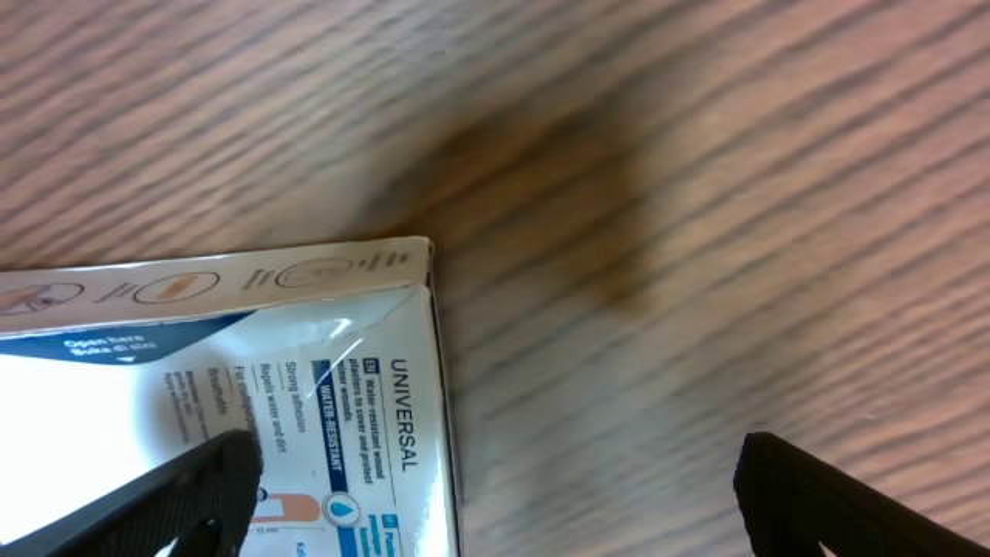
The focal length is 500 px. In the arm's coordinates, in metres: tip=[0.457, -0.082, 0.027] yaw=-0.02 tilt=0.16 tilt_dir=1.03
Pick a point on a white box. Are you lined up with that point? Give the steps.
White box: at (152, 347)
Spot straight below the gripper: (480, 377)
Gap right in the picture ≈ -0.060 m
Gap up in the picture ≈ 0.022 m
Picture right, in the arm's axes = (cos(yaw), sin(yaw)) = (cos(-0.02), sin(-0.02)) = (1.000, -0.020)
Picture up, in the arm's axes = (-sin(yaw), cos(yaw)) = (0.020, 1.000)
Move = gap right * picture right + gap up * picture up = -0.060 * (1.000, -0.020) + 0.022 * (0.020, 1.000) = (-0.060, 0.023) m
New position = tip + move = (0.457, -0.082) + (-0.060, 0.023) = (0.397, -0.059) m
Distance to move = sqrt((-0.060)^2 + 0.023^2) = 0.064 m
Lined up (within 0.02 m)? 0.064 >= 0.02, so no
